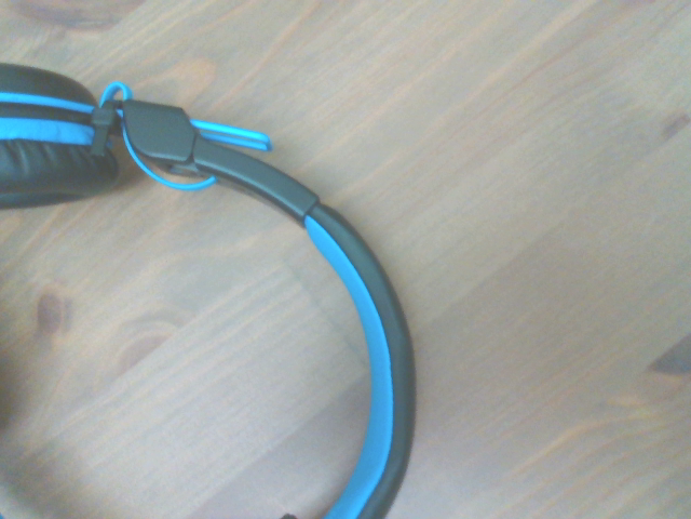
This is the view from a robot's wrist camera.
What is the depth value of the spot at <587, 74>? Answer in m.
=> Approx. 0.199 m.
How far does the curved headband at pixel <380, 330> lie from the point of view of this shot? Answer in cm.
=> Approx. 17.9 cm.
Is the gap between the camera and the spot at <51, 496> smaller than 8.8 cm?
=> No.
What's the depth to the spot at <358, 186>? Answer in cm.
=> Approx. 20.2 cm.
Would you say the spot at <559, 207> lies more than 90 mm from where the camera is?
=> Yes.
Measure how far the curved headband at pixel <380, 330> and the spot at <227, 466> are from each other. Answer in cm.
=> Approx. 6.5 cm.
